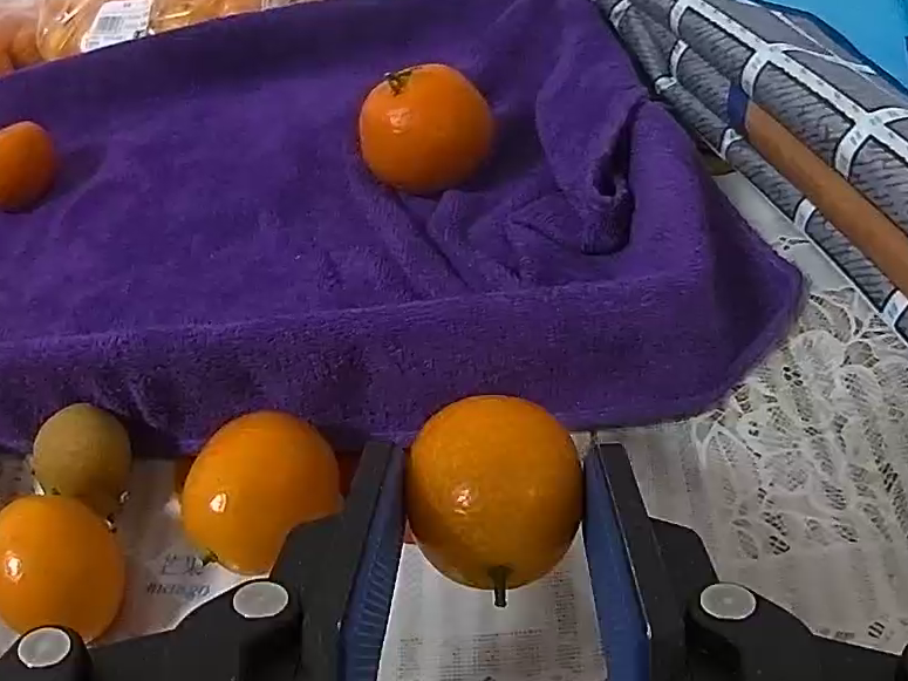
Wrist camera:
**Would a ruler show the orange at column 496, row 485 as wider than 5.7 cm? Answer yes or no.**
no

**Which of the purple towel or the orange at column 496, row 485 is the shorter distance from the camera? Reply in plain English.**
Going with the orange.

